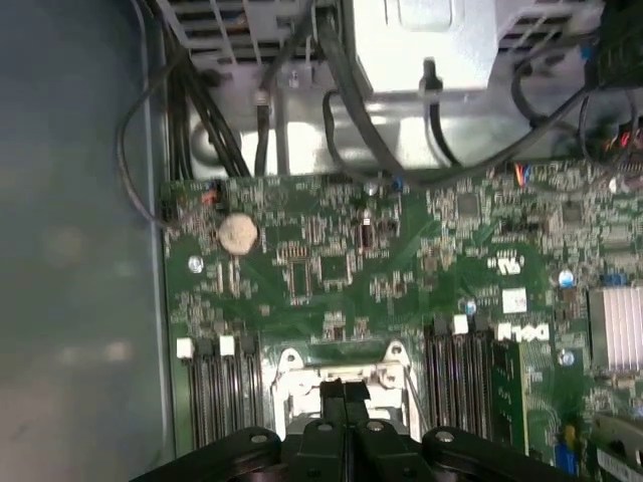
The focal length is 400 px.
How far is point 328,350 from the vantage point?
0.21 metres

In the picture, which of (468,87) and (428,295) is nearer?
(468,87)

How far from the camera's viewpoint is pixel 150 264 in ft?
0.65

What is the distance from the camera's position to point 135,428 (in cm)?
17.0

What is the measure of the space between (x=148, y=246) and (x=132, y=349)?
0.05m

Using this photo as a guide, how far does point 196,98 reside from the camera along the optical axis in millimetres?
219

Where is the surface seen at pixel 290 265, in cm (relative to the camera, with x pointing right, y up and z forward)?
(-1.6, -1.0, 21.2)

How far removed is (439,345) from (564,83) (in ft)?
0.57

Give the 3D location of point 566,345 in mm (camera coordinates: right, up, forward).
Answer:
(135, -55, 217)

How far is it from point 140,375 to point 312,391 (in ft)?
0.27

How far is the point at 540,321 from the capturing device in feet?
0.71

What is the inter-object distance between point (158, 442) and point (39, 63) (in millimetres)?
169

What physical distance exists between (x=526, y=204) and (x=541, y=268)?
36mm

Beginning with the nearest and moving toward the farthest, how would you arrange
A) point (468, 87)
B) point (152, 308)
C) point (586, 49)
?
1. point (468, 87)
2. point (152, 308)
3. point (586, 49)

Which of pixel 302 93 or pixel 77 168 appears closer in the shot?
pixel 77 168

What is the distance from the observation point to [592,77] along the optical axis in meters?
0.17

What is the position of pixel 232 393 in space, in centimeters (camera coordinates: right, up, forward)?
(-4.6, -7.7, 20.7)

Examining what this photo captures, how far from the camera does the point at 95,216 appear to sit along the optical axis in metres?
0.15

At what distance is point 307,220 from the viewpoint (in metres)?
0.21

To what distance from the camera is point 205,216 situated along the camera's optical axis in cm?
21.1

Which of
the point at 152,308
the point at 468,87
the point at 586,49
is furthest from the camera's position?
the point at 586,49

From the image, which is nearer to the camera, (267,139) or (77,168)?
(77,168)

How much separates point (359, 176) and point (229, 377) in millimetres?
127
